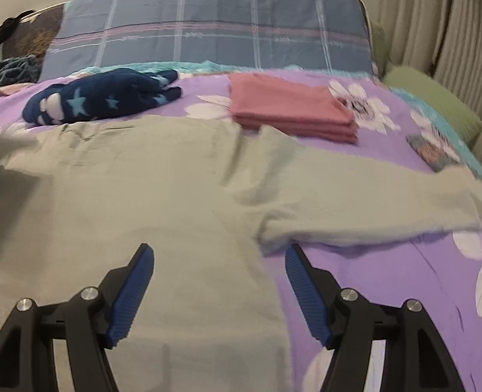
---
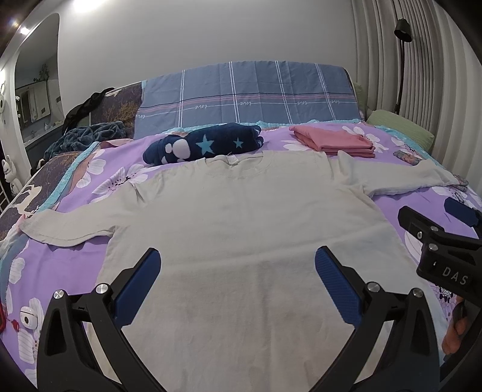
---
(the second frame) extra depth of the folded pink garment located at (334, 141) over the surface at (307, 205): 0.156 meters
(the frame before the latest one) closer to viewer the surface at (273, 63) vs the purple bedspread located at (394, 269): the purple bedspread located at (394, 269)
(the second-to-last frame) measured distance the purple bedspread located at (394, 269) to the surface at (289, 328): 0.113 meters
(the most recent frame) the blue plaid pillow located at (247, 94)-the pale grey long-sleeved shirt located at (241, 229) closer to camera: the pale grey long-sleeved shirt
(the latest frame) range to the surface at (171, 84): 0.955 meters
